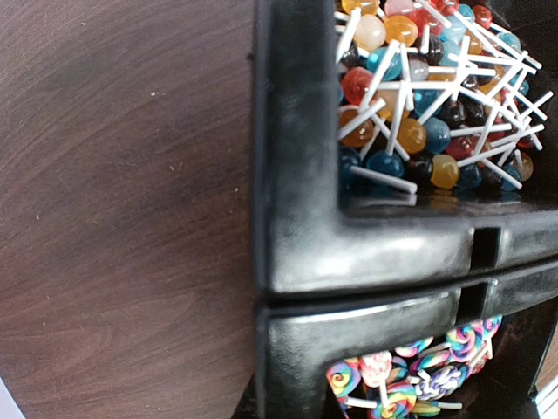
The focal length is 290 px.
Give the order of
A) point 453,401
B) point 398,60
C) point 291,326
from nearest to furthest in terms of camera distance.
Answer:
point 291,326
point 398,60
point 453,401

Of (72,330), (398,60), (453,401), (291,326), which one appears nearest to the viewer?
(291,326)

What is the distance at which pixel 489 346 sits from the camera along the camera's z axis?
13.1 cm

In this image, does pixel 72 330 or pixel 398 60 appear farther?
pixel 72 330

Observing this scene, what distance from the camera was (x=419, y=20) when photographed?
0.324 feet

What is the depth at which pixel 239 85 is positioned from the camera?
0.180 m

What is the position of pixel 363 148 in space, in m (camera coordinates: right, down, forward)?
(0.028, -0.025, 0.102)

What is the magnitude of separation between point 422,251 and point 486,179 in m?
0.093

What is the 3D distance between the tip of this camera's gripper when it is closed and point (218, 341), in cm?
10.5

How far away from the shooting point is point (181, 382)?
181 mm

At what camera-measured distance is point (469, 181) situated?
10.7cm

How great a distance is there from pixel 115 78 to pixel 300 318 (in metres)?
0.216

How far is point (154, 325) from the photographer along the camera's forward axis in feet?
0.587

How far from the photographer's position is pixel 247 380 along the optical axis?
0.605ft

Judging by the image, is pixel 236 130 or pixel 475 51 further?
pixel 236 130

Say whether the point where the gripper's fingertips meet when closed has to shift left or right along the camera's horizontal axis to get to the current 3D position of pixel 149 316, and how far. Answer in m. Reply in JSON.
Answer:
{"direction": "left", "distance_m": 0.095}

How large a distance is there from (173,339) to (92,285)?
0.071 metres

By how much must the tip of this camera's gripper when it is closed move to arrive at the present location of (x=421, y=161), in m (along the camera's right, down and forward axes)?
(0.051, -0.075, 0.011)

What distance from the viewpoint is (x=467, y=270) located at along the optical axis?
0.050 metres

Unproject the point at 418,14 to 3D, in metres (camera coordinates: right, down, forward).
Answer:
(0.058, -0.089, 0.099)

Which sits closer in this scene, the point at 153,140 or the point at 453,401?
the point at 453,401

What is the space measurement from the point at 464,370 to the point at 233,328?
0.471 ft

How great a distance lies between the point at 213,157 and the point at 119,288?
0.363 feet

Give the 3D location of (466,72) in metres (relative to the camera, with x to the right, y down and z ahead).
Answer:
(0.079, -0.064, 0.101)

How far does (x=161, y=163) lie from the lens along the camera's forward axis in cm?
17.7

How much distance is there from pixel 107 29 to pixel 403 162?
9.33 inches

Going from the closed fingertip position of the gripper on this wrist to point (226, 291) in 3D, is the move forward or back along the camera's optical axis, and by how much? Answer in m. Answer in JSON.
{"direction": "forward", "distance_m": 0.089}
